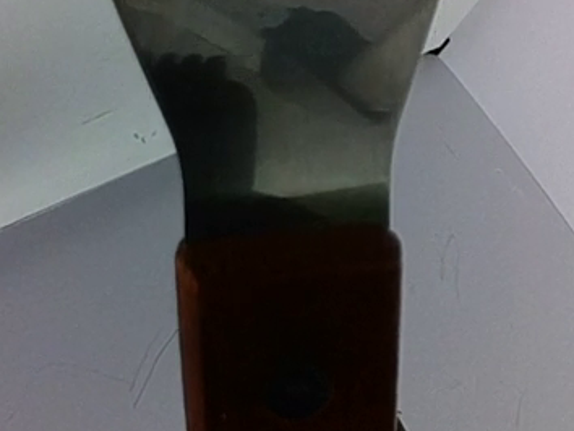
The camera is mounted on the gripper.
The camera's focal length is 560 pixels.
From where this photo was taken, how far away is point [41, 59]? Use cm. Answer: Roughly 23.4 cm
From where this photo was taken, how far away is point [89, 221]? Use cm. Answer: Roughly 40.8 cm
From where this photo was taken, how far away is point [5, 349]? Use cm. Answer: Roughly 35.5 cm
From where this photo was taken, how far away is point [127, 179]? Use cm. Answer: Roughly 41.2 cm
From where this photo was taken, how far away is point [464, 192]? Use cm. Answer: Roughly 59.8 cm
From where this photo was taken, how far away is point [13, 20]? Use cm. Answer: Roughly 20.1 cm
